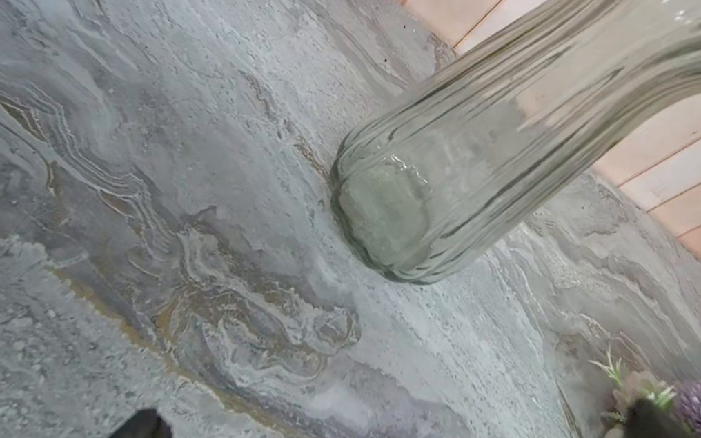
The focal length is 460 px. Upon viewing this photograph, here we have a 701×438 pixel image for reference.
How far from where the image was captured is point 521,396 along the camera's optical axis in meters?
0.305

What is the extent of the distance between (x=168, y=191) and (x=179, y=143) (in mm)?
27

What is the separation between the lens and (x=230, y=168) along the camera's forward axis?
0.254 meters

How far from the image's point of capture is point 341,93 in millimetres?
321

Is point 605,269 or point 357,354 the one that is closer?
point 357,354

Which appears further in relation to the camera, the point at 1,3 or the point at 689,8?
the point at 1,3

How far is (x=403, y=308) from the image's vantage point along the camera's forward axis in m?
0.281

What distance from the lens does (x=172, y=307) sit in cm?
21.5

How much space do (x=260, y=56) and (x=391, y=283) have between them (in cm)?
15.6

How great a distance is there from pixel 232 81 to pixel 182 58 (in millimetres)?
29

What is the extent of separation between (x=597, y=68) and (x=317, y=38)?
0.211m

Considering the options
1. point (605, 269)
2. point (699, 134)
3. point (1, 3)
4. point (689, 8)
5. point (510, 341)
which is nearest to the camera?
point (689, 8)

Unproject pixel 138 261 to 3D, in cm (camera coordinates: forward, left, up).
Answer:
(21.4, 9.0, -1.5)

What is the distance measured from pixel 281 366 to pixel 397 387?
0.221 ft

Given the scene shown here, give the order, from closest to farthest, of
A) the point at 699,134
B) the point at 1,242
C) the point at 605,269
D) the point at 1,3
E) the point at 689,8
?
the point at 689,8 < the point at 1,242 < the point at 1,3 < the point at 605,269 < the point at 699,134

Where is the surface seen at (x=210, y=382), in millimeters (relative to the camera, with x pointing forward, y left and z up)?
(212, 58, -63)

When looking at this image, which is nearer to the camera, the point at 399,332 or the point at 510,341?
the point at 399,332

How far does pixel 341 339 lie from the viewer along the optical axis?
25.2cm

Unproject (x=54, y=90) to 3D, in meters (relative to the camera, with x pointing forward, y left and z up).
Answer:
(0.220, 0.134, 0.056)

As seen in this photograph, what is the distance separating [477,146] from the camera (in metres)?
0.213

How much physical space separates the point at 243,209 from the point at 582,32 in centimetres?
17.8

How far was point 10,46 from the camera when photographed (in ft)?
0.713

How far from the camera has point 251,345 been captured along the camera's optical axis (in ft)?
0.744
